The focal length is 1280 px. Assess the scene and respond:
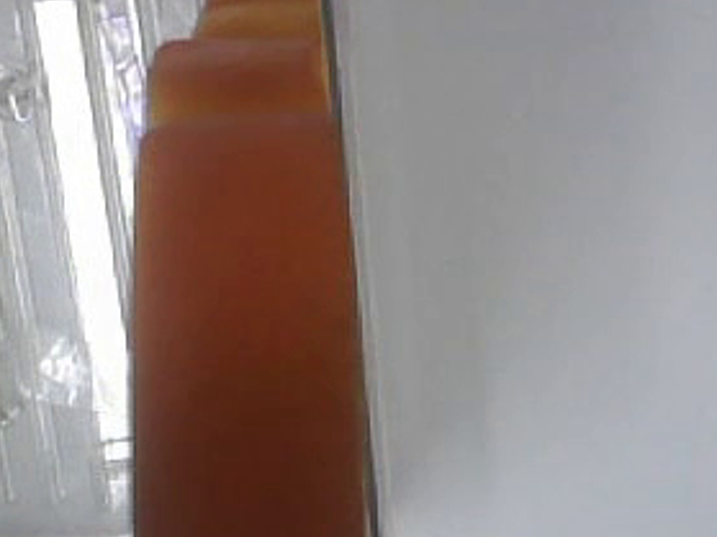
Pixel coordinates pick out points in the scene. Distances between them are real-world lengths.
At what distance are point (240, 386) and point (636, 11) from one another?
14.8 centimetres

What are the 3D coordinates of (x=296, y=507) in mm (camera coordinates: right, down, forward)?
(-5, 19, 103)

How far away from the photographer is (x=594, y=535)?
0.850 feet

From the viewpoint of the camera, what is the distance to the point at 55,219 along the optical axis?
245mm

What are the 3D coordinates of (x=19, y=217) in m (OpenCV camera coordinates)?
(-0.066, -0.010, 0.246)

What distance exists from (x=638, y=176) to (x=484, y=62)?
35 mm

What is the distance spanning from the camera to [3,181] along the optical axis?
9.57 inches

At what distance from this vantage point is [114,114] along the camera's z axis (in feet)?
0.785

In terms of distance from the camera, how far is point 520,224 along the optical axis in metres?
0.242

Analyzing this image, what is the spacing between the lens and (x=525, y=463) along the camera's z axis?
0.256 m

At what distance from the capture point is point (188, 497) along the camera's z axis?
104 millimetres

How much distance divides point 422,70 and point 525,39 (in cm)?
1.9

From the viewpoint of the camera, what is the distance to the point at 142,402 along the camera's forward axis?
0.350 feet

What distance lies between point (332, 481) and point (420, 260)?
143 millimetres

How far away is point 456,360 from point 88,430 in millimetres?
74

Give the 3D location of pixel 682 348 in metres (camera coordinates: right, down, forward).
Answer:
(0.060, 0.015, 0.247)

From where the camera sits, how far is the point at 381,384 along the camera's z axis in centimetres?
25.2
